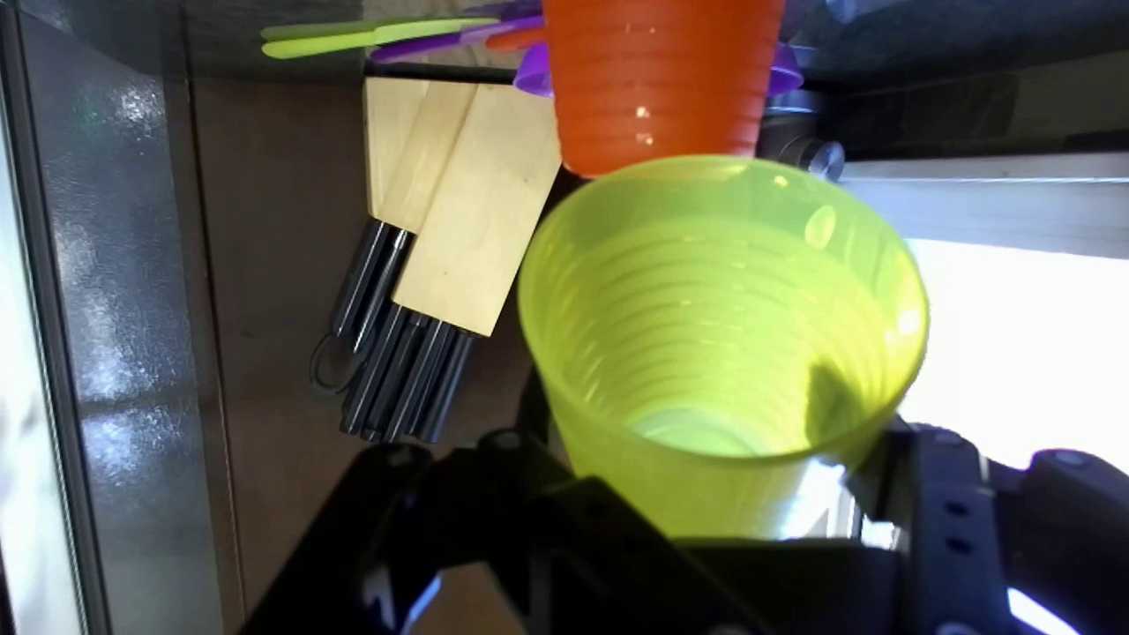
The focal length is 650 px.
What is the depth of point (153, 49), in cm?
45.6
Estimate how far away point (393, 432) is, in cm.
58.2
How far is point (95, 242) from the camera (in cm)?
60.9
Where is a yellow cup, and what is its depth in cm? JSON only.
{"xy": [723, 302], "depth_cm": 17.6}
